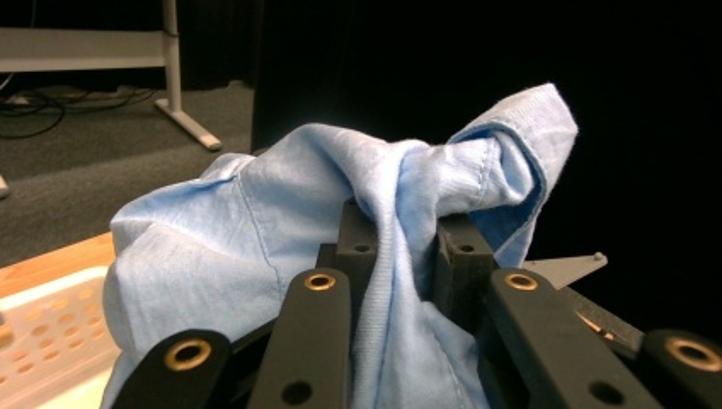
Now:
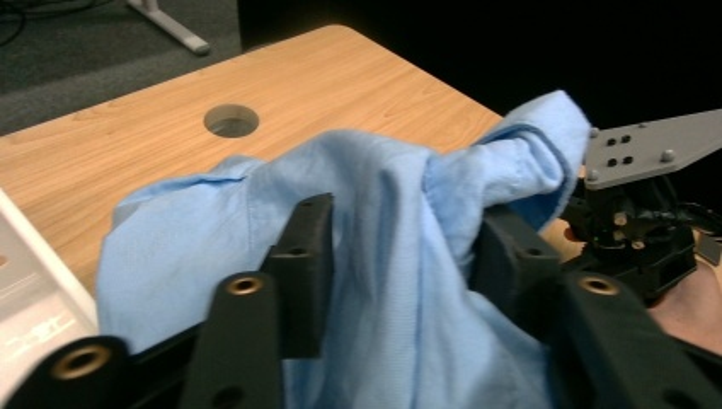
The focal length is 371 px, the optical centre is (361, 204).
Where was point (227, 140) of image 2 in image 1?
hidden
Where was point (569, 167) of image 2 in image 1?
moved
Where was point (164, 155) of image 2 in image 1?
hidden
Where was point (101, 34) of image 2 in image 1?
[127, 128]
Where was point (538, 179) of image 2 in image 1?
moved
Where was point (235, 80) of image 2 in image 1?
hidden
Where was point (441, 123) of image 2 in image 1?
hidden
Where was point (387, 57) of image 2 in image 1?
hidden
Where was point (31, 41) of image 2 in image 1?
[66, 132]
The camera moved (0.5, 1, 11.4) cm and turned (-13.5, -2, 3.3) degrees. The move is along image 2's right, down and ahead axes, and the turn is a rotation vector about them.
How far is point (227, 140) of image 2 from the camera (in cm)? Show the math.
Match in image 1: hidden, so can't triangulate
Depth by eye ~ 33.0 cm
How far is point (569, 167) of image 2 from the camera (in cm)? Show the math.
Match in image 1: it moved, so can't triangulate
Depth by eye ~ 8.9 cm
